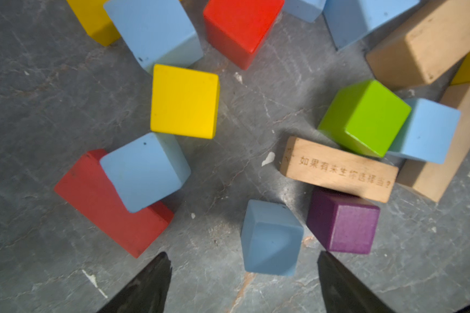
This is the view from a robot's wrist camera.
Looking from the bottom of the picture upward, is the light-blue cube at [272, 229] seen earlier than the blue brick at [357, 10]?
Answer:
Yes.
Would pushing the blue cube at [146, 12] to the right, as seen from the camera, move it toward the light-blue cube at [272, 229]?
Answer:
Yes.
If a box is put right beside the light-blue cube at [272, 229] on its right-hand side in the picture, is it horizontally closer to the blue brick at [357, 10] than the light-blue cube at [272, 229] is?
Answer:
Yes.
If the blue cube at [146, 12] and the blue brick at [357, 10] swapped places, which way would the blue cube at [146, 12] have to move across the image, left or right?
Answer:
Right.
